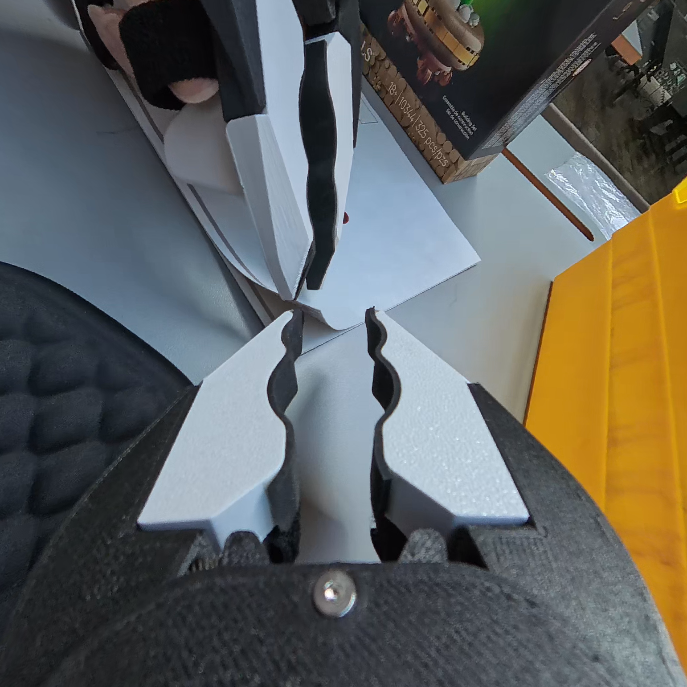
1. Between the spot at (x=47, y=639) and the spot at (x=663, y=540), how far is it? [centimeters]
16.3 centimeters or so.
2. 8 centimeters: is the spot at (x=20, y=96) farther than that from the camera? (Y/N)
Y.
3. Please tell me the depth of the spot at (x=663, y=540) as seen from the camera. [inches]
Somewhere near 4.7 inches.
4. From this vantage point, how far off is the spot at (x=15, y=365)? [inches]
The spot at (x=15, y=365) sits about 4.0 inches away.
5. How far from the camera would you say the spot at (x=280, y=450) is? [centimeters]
Depth: 7.6 centimeters.
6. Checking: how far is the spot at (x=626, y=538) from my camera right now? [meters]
Roughly 0.128 meters from the viewpoint.
